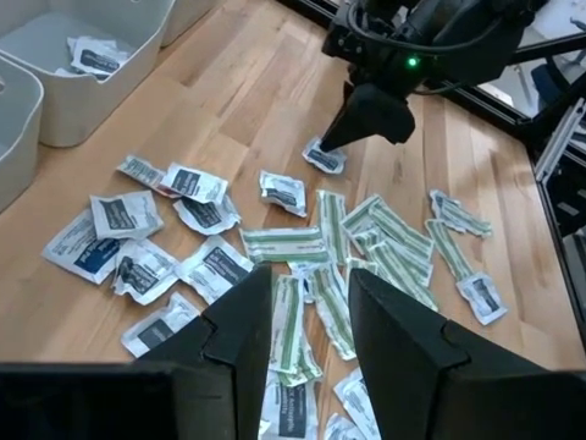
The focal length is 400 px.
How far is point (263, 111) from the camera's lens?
18.71 inches

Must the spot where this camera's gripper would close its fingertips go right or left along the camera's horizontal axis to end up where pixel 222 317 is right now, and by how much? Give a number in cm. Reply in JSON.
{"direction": "left", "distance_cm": 2.0}

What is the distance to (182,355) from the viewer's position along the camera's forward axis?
6.0 cm

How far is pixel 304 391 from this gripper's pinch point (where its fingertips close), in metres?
0.21

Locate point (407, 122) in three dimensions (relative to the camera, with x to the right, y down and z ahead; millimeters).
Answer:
(102, -87, 360)

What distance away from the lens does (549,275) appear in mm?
528

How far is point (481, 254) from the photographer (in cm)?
49.0

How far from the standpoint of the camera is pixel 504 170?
2.147 feet

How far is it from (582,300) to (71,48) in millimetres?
679

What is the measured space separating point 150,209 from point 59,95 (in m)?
0.11

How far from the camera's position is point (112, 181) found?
0.33m

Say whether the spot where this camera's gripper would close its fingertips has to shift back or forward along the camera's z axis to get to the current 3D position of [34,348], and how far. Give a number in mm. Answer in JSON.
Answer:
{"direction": "forward", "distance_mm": 126}

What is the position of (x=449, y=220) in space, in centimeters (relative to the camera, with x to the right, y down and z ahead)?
(19.5, 0.1, 50.0)

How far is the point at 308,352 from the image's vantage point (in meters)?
0.31

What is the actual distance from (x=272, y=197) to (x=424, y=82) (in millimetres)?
205

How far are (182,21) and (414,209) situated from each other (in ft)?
1.19

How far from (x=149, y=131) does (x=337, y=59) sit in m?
0.37

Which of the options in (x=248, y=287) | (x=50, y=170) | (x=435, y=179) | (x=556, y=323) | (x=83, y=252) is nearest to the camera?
(x=248, y=287)

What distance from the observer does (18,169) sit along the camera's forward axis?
0.27 meters

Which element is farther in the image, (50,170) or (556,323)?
(556,323)

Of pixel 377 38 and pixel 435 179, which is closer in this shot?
pixel 377 38

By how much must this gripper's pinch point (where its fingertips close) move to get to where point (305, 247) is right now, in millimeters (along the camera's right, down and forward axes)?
(5, 6, 264)

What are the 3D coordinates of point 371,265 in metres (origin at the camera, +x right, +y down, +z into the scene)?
(0.078, 0.045, 0.395)

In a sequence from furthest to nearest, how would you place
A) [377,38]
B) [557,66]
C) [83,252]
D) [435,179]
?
[557,66] → [435,179] → [377,38] → [83,252]

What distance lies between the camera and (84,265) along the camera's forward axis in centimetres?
27.6

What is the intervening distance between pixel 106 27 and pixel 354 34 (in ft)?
0.88

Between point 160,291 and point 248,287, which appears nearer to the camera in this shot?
point 248,287
